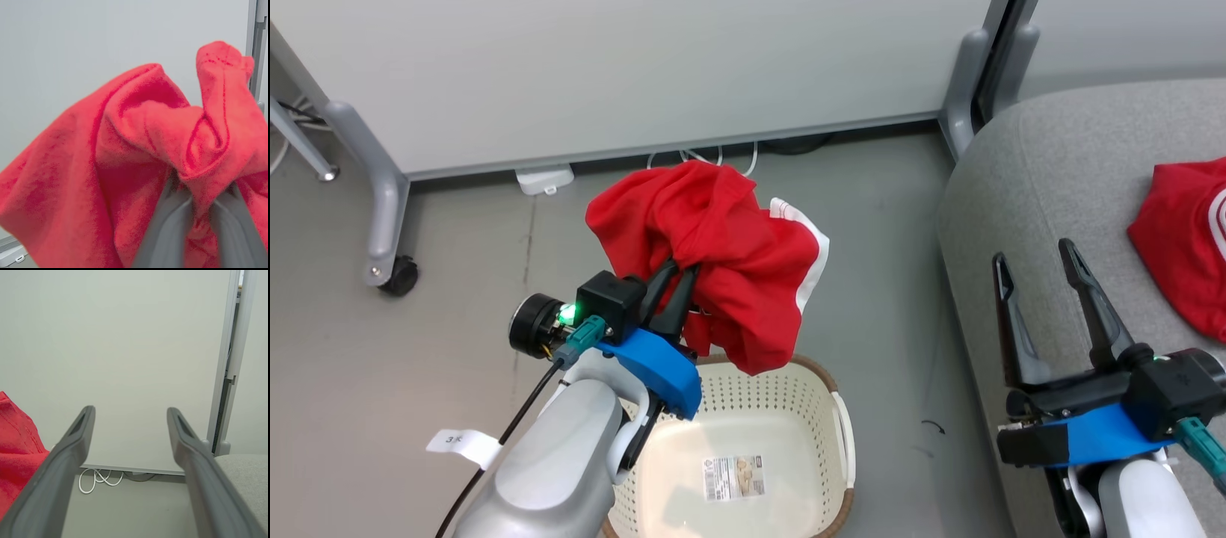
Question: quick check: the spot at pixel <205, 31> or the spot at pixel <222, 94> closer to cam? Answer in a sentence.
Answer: Between the spot at pixel <222, 94> and the spot at pixel <205, 31>, the nearer to the camera turns out to be the spot at pixel <222, 94>.

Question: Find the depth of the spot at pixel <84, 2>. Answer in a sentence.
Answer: In camera coordinates, the spot at pixel <84, 2> has a depth of 52.0 cm.

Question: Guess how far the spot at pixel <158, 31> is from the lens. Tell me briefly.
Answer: The spot at pixel <158, 31> sits 57.8 cm from the camera.

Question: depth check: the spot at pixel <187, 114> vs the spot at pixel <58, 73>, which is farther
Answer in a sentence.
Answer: Between the spot at pixel <187, 114> and the spot at pixel <58, 73>, the greater distance from the camera belongs to the spot at pixel <58, 73>.

